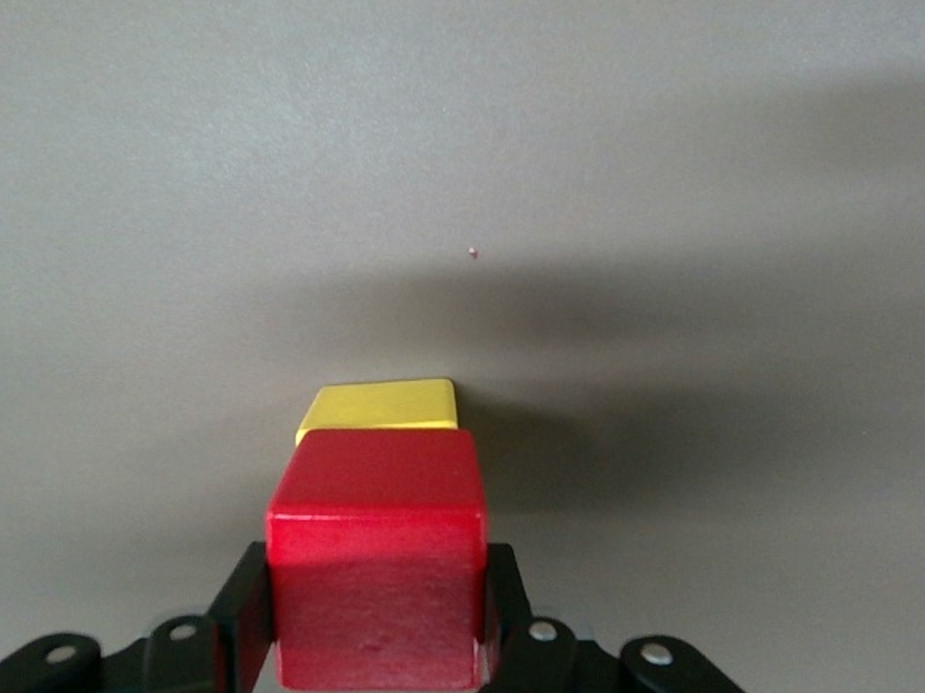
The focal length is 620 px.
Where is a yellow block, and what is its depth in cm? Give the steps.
Pixel: (378, 405)
Edge pixels: (304, 416), (456, 399)
Span in the image = sqrt((456 - 304)^2 + (416 - 399)^2) = 153 px
Actual span: about 5.1 cm
Distance = focal length * actual span / span in the image = 620 * 5.1 / 153 = 20.7 cm
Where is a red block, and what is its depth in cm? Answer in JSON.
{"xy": [378, 557], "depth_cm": 14.2}
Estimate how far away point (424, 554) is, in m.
0.141
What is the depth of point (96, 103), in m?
0.209
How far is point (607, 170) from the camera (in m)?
0.213
